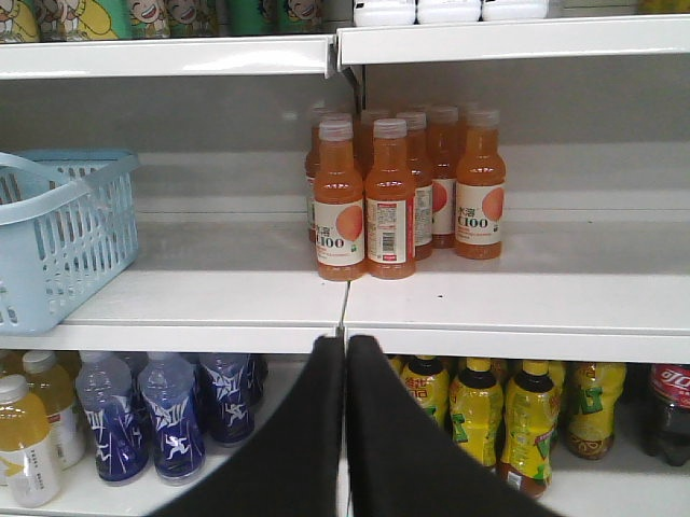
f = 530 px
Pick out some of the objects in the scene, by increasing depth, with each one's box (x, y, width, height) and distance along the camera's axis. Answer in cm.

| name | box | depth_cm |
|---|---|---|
| light blue plastic basket | [0, 150, 139, 185] | 60.0 |
| orange sauce bottle | [364, 118, 52, 161] | 64.0 |
| orange sauce bottle | [314, 120, 53, 161] | 64.1 |
| yellow bottle | [448, 358, 55, 109] | 67.4 |
| orange sauce bottle | [397, 112, 35, 149] | 67.8 |
| orange sauce bottle | [455, 110, 51, 150] | 69.2 |
| yellow bottle | [401, 355, 49, 73] | 70.2 |
| yellow bottle | [0, 375, 60, 132] | 70.8 |
| orange sauce bottle | [428, 106, 30, 142] | 71.7 |
| yellow bottle | [566, 362, 60, 98] | 72.8 |
| yellow bottle | [23, 350, 62, 119] | 74.3 |
| dark soda bottle | [644, 364, 46, 102] | 74.5 |
| orange sauce bottle | [304, 107, 28, 135] | 75.7 |

